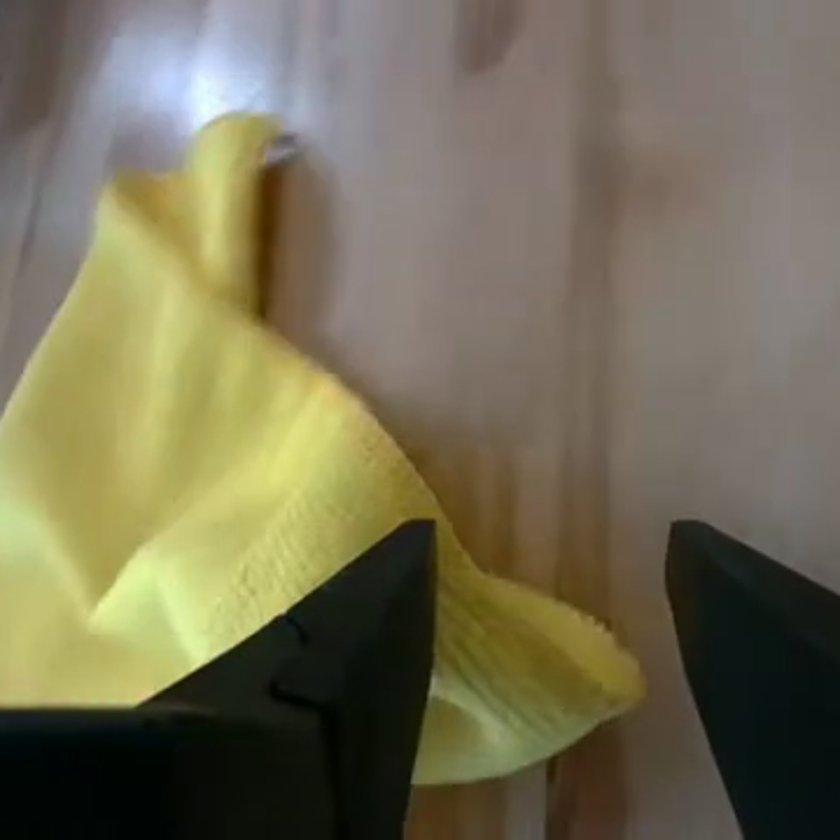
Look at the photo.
Q: How far are you from the yellow towel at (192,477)? Measure from the fingertips. Give it in cm.
A: Looks like 11.4 centimeters.
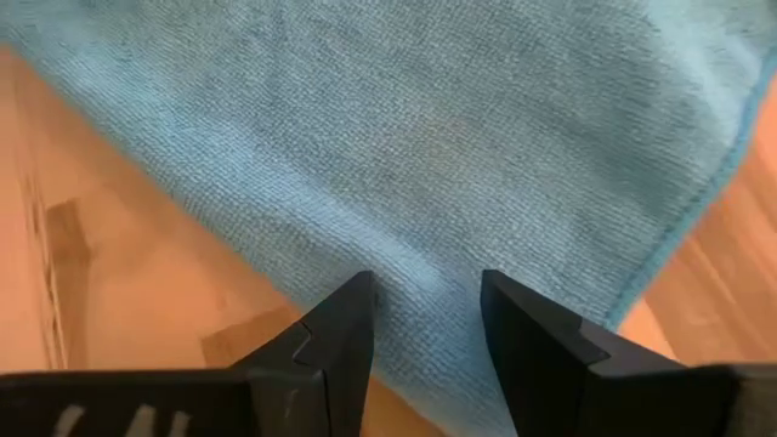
Q: How far are you from the light blue towel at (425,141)? Measure from the fingertips. Give it in cm.
A: Looks like 4.8 centimeters.
